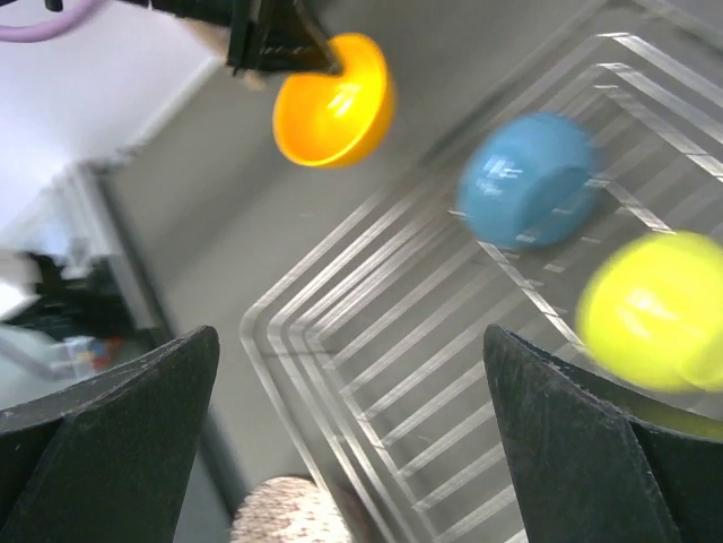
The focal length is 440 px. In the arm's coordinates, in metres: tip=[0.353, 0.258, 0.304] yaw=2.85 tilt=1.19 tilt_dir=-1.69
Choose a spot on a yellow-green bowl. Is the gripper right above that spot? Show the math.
Yellow-green bowl: at (655, 306)
Going straight down, the gripper lands at: (473, 379)
Error right in the picture ≈ 0.128 m
Error up in the picture ≈ 0.035 m
Picture right, in the arm's axes = (cos(yaw), sin(yaw)) = (cos(2.85), sin(2.85)) = (-0.958, 0.287)
Picture up, in the arm's axes = (-sin(yaw), cos(yaw)) = (-0.287, -0.958)
Move = error right * picture right + error up * picture up = 0.128 * (-0.958, 0.287) + 0.035 * (-0.287, -0.958) = (-0.133, 0.003) m
Target = tip + move = (0.353, 0.258) + (-0.133, 0.003) = (0.220, 0.261) m
Length of the move = sqrt((-0.133)^2 + 0.003^2) = 0.133 m
Lined up (within 0.02 m)? 0.133 >= 0.02, so no
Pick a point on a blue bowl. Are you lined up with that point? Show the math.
Blue bowl: at (525, 181)
Going straight down, the gripper lands at: (473, 379)
Error right in the picture ≈ 0.061 m
Error up in the picture ≈ 0.133 m
Picture right, in the arm's axes = (cos(yaw), sin(yaw)) = (cos(2.85), sin(2.85)) = (-0.958, 0.287)
Picture up, in the arm's axes = (-sin(yaw), cos(yaw)) = (-0.287, -0.958)
Move = error right * picture right + error up * picture up = 0.061 * (-0.958, 0.287) + 0.133 * (-0.287, -0.958) = (-0.097, -0.110) m
Target = tip + move = (0.353, 0.258) + (-0.097, -0.110) = (0.256, 0.148) m
Length of the move = sqrt((-0.097)^2 + (-0.110)^2) = 0.147 m
Lined up (within 0.02 m)? 0.147 >= 0.02, so no
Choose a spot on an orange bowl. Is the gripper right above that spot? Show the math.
Orange bowl: at (333, 102)
Going straight down, the gripper lands at: (473, 379)
Error right in the picture ≈ -0.093 m
Error up in the picture ≈ 0.241 m
Picture right, in the arm's axes = (cos(yaw), sin(yaw)) = (cos(2.85), sin(2.85)) = (-0.958, 0.287)
Picture up, in the arm's axes = (-sin(yaw), cos(yaw)) = (-0.287, -0.958)
Move = error right * picture right + error up * picture up = -0.093 * (-0.958, 0.287) + 0.241 * (-0.287, -0.958) = (0.020, -0.258) m
Target = tip + move = (0.353, 0.258) + (0.020, -0.258) = (0.373, 0.000) m
Length of the move = sqrt(0.020^2 + (-0.258)^2) = 0.259 m
Lined up (within 0.02 m)? 0.259 >= 0.02, so no
